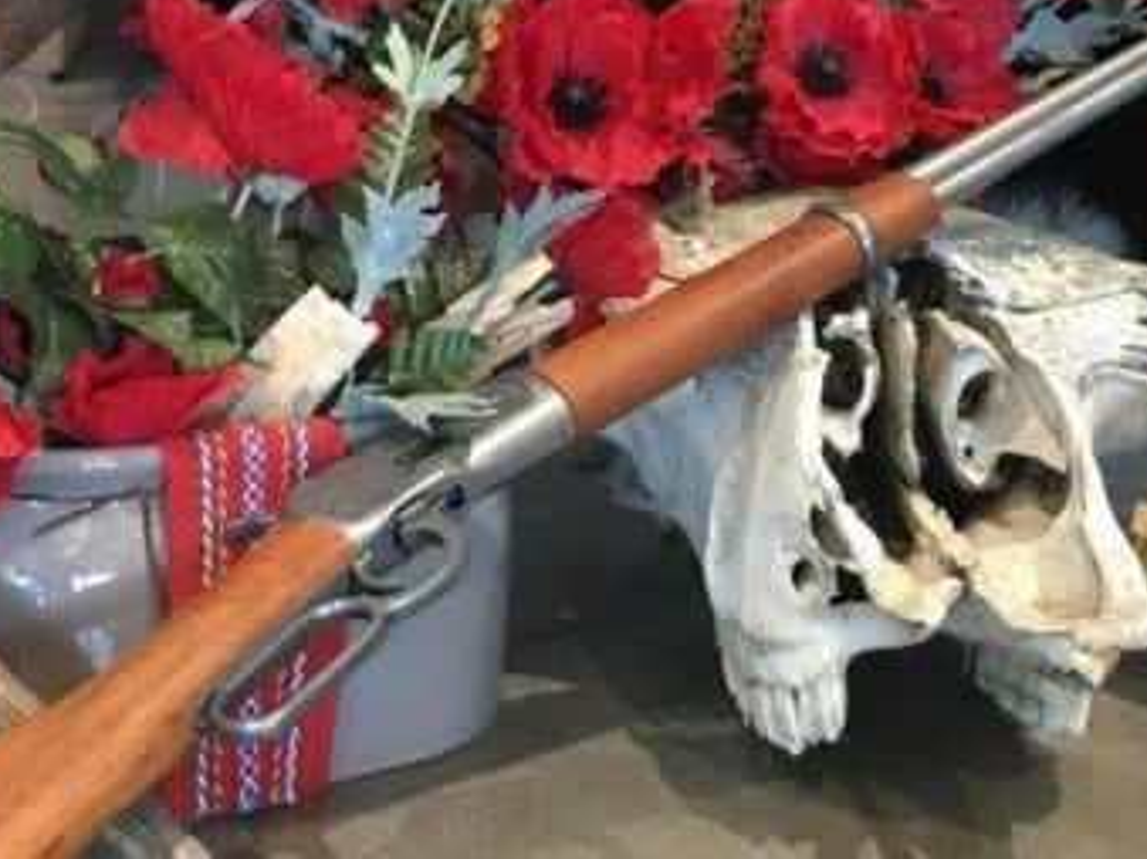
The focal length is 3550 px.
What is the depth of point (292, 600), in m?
1.45
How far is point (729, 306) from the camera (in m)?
1.63
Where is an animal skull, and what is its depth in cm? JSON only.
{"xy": [918, 468], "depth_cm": 171.4}
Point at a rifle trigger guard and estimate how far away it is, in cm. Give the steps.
Position in the image: (353, 610)
Opposite edges: (208, 732), (458, 525)
Span in the image = √((458 - 208)² + (732 - 525)²) = 325 px
Real span ≈ 13.7 cm
Distance = focal length · real span / span in the image = 3550 · 13.7 / 325 = 149.6 cm
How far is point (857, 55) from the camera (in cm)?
177.8
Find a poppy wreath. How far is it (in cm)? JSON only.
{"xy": [495, 69], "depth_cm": 174.9}
